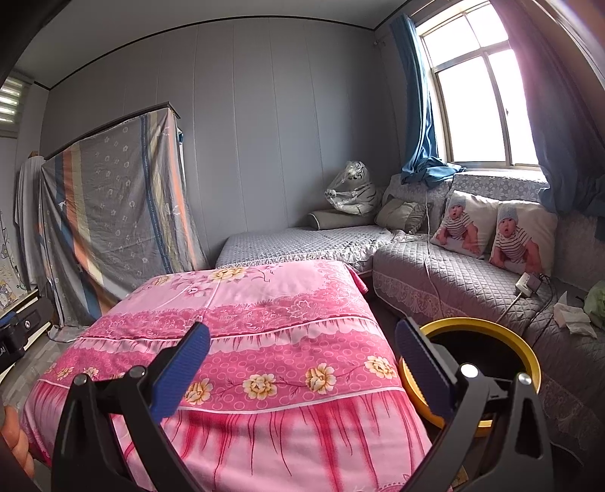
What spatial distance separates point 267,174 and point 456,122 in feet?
6.31

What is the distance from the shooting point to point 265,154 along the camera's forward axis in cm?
200.9

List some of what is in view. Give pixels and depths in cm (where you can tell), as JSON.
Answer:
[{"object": "cable", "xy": [509, 306]}, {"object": "pink-covered table", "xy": [246, 340], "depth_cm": 38.9}, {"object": "bagged plush tiger", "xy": [351, 189], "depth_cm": 203.8}, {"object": "yellow-rimmed bin", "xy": [491, 329], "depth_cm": 33.7}, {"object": "grey sofa", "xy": [453, 280], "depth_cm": 78.4}, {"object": "light green wad", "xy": [597, 298]}]

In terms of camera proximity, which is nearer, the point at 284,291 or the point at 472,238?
the point at 284,291

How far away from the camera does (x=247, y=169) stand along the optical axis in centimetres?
200.6

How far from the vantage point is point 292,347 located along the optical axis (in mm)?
359

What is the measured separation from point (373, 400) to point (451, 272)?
2.708 feet

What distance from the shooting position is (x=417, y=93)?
1467mm

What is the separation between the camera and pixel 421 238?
1472 mm

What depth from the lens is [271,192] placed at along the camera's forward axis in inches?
83.53

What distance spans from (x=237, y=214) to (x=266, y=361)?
1930 mm

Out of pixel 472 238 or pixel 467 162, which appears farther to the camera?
pixel 467 162

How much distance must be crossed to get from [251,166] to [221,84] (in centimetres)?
94.5

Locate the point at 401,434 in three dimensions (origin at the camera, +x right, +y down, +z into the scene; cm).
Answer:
(10.6, 18.9, 17.8)

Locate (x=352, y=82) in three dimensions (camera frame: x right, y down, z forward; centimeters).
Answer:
(54.3, -191.7, 197.9)

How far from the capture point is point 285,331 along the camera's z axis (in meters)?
0.41

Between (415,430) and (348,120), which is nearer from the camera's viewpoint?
(415,430)

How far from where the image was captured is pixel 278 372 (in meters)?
0.30
